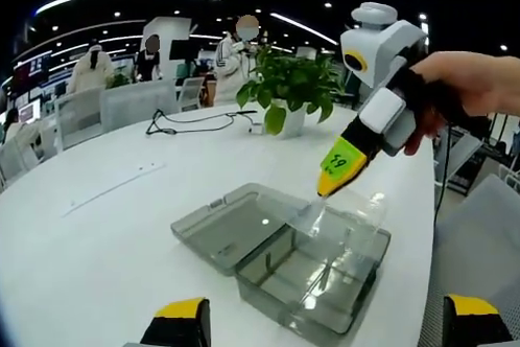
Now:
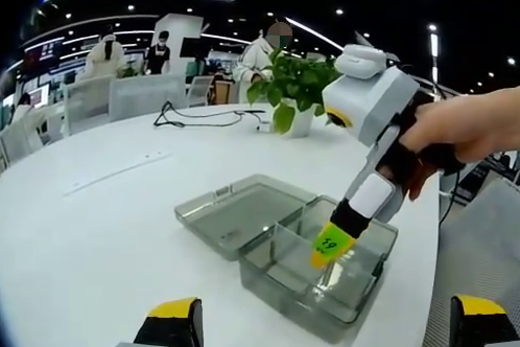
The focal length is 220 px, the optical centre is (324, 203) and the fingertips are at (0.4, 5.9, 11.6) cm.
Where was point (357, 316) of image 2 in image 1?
[351, 324]
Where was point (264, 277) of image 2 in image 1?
[260, 291]
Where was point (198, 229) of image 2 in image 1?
[195, 245]
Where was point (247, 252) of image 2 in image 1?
[243, 267]
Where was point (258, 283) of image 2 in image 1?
[255, 297]
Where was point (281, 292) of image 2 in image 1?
[277, 305]
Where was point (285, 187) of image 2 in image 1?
[278, 195]
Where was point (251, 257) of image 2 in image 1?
[245, 273]
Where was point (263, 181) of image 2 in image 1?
[256, 190]
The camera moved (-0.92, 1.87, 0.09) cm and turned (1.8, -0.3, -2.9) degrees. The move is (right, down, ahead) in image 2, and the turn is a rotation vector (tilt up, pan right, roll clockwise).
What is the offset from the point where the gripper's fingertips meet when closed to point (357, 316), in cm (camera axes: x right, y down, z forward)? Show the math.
In image 1: (351, 324)
Lens distortion: too large to triangulate
Estimated depth ≈ 14.7 cm
Right of the camera ≈ 2.5 cm
Down from the camera ≈ 8.4 cm
From the fingertips = (right, down, depth) − fingertips = (2.5, 8.4, 14.7) − (0.4, 5.9, 11.6) = (2.1, 2.5, 3.1) cm
Between the fingers? no
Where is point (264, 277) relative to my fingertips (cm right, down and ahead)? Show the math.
In image 1: (260, 291)
Lens distortion: too large to triangulate
Estimated depth ≈ 16.4 cm
Right of the camera ≈ -4.7 cm
Down from the camera ≈ 5.9 cm
From the fingertips = (right, down, depth) − fingertips = (-4.7, 5.9, 16.4) − (0.4, 5.9, 11.6) = (-5.1, 0.0, 4.8) cm
Between the fingers? no
